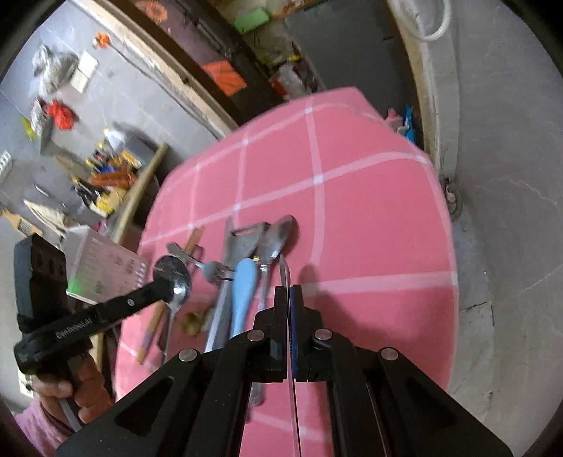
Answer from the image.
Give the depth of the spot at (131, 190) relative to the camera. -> approx. 67.5cm
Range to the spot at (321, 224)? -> approx. 16.4cm
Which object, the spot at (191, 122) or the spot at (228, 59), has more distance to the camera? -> the spot at (228, 59)
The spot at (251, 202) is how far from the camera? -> approx. 22.7cm
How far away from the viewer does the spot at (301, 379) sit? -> approx. 6.9cm
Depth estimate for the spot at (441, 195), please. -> approx. 12.2cm
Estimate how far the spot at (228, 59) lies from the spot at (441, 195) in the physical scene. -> approx. 145.3cm
